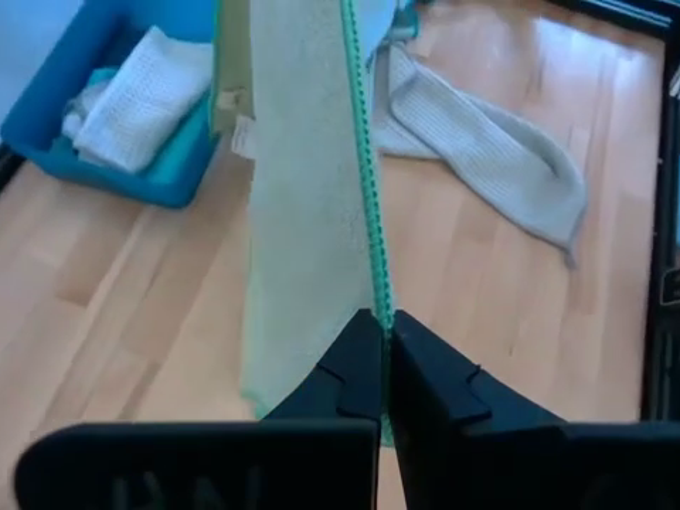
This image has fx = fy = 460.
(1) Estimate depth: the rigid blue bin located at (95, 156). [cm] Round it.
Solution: 46 centimetres
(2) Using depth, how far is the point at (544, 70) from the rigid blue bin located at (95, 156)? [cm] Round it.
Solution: 58 centimetres
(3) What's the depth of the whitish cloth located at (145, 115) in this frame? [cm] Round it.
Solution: 50 centimetres
